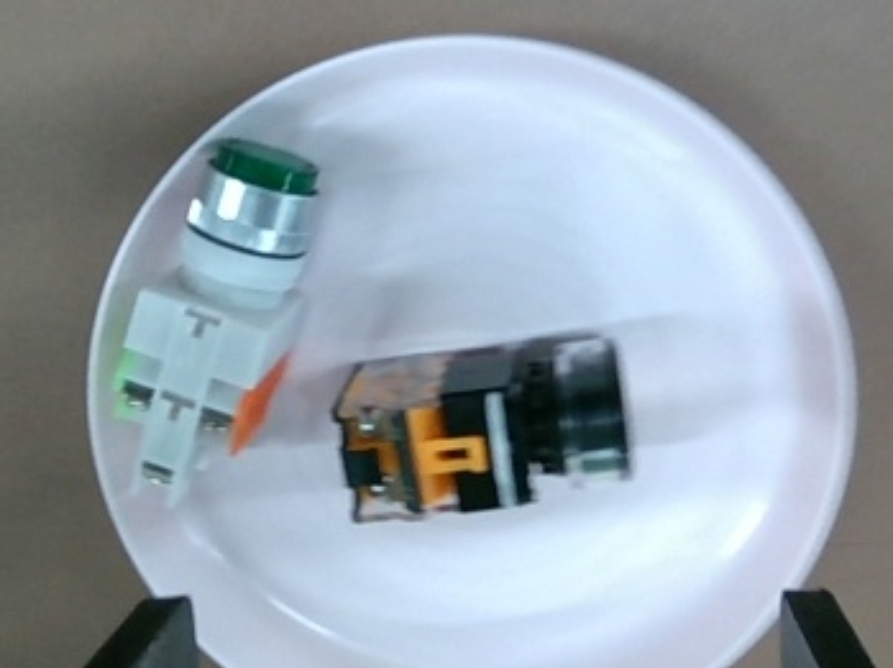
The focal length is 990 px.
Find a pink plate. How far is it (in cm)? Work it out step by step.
Position in the image: (756, 272)
Endpoints: (88, 396), (855, 396)
Apparent size = 855 - 88 = 767 px
Actual size: about 18.7 cm
Distance = focal length * actual size / apparent size = 990 * 18.7 / 767 = 24.1 cm
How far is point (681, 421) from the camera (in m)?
0.260
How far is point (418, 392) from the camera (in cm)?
22.8
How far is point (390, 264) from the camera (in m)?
0.252
